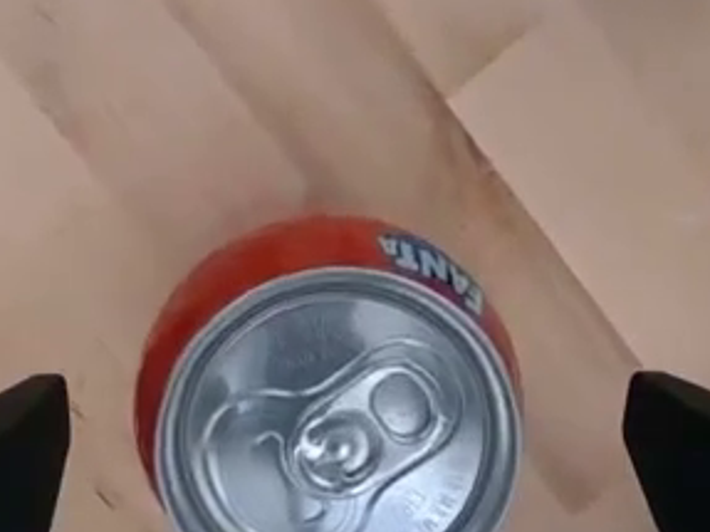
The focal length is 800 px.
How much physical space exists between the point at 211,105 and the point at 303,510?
142 mm

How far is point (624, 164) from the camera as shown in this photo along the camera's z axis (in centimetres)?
24.4

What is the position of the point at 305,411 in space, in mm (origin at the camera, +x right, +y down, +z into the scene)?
(-7, 21, 115)

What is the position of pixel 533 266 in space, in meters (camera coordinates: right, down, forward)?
(0.052, 0.000, 0.245)

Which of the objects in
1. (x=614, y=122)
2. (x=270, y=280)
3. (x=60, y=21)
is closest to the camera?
(x=270, y=280)

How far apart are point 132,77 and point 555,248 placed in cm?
13.3

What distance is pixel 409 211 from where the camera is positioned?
0.238 metres

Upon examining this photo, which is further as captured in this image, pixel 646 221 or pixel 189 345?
pixel 646 221

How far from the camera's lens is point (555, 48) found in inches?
9.31

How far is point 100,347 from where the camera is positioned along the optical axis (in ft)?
0.766

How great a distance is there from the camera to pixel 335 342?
0.115 m

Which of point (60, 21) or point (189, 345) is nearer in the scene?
point (189, 345)

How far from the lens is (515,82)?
0.237m

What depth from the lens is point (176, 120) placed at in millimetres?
227

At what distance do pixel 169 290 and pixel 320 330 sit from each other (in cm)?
12.9

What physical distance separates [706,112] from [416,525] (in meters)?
0.175

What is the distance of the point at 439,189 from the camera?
0.238 meters

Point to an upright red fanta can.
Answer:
(332, 421)
